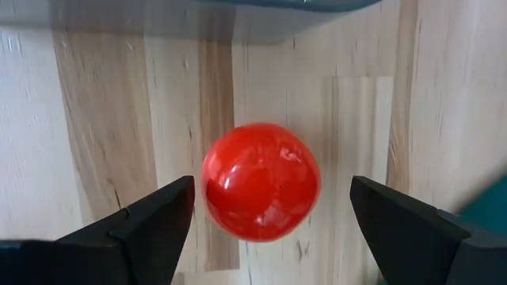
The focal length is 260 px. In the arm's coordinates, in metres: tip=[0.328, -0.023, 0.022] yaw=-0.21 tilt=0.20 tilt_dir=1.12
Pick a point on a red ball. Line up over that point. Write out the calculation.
Red ball: at (261, 183)
Where the gripper would land: (278, 189)
Error right in the image: about -0.007 m
Error up in the image: about 0.005 m
Image right, in the arm's axes = (cos(yaw), sin(yaw)) = (cos(-0.21), sin(-0.21)) = (0.978, -0.208)
Image up, in the arm's axes = (-sin(yaw), cos(yaw)) = (0.208, 0.978)
Move = error right * image right + error up * image up = -0.007 * (0.978, -0.208) + 0.005 * (0.208, 0.978) = (-0.006, 0.006) m
Target = tip + move = (0.328, -0.023) + (-0.006, 0.006) = (0.322, -0.017) m
Length of the move = sqrt((-0.006)^2 + 0.006^2) = 0.008 m
Lined up before moving (within 0.02 m)? 0.008 < 0.02, so yes
